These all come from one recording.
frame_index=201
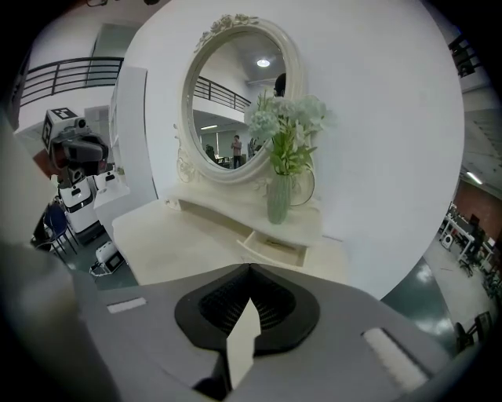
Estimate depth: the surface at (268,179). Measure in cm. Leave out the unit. 35.9
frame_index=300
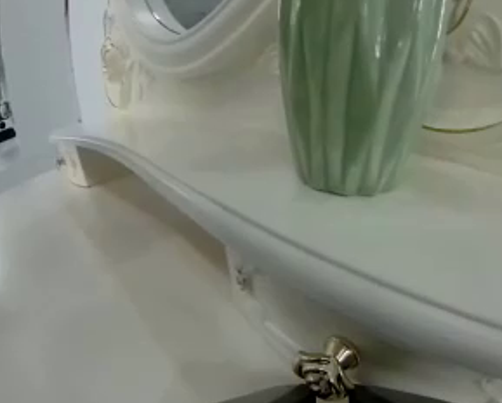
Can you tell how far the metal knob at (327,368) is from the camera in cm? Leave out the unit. 8.8
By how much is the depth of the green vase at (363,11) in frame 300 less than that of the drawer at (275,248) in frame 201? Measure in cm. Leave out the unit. 25.6
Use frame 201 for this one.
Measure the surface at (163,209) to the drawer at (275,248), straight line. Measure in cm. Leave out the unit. 57.5
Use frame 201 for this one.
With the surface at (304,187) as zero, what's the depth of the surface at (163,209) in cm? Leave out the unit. 21.1
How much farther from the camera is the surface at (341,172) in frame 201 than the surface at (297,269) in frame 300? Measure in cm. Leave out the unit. 18.4
